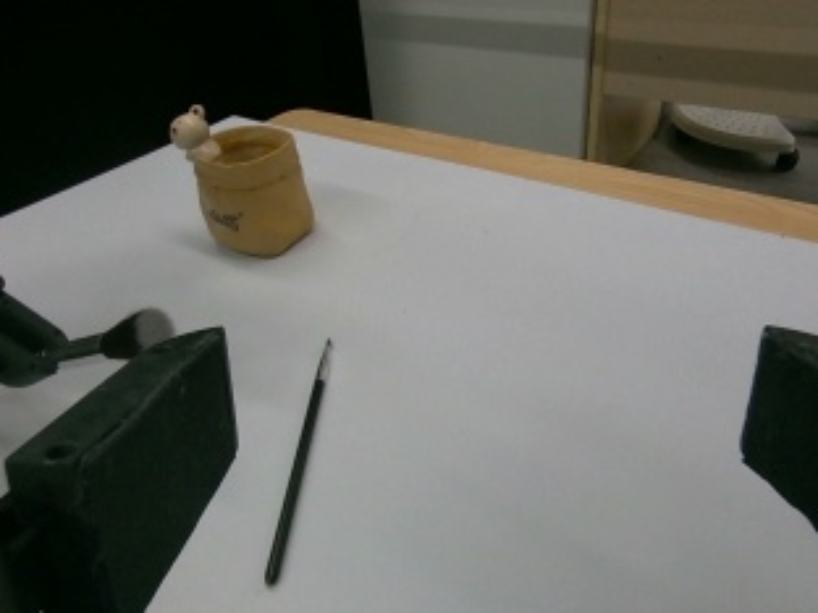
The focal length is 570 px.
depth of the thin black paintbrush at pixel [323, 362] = 0.329 m
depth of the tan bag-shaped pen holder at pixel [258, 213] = 0.406 m
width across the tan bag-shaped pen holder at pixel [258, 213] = 0.076 m
